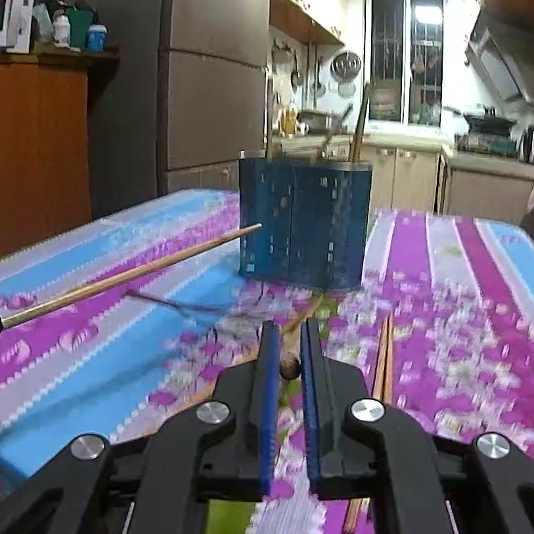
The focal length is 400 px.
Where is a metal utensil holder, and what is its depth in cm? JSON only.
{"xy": [312, 210], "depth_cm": 41.5}
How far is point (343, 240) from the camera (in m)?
0.42
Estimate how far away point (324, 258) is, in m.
0.43
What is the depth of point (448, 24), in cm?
316.1
